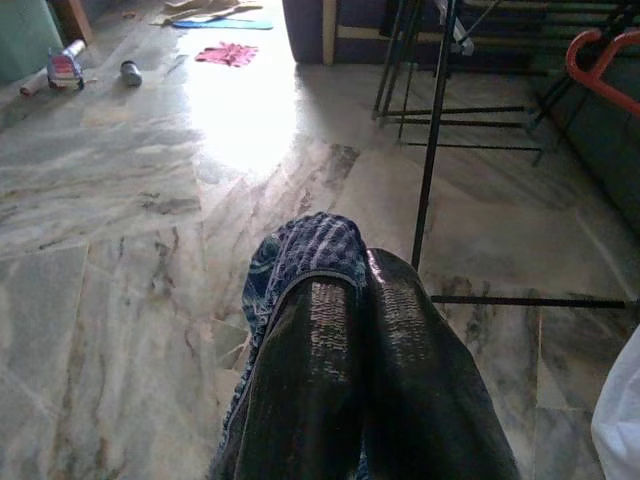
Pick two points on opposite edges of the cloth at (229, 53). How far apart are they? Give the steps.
True size: about 21.1 cm
Edges: (204, 50), (253, 57)
Size in the image = sqrt((253 - 204)^2 + (57 - 50)^2) = 49 px
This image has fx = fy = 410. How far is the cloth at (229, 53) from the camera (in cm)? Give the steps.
Distance from the camera = focal length * true size / size in the image = 410 * 21.1 / 49 = 176.6 cm
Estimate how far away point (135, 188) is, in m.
1.10
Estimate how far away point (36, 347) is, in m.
0.79
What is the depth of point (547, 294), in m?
0.89
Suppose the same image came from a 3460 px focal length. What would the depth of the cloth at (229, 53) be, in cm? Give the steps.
Distance from the camera = focal length * true size / size in the image = 3460 * 21.1 / 49 = 1489.9 cm
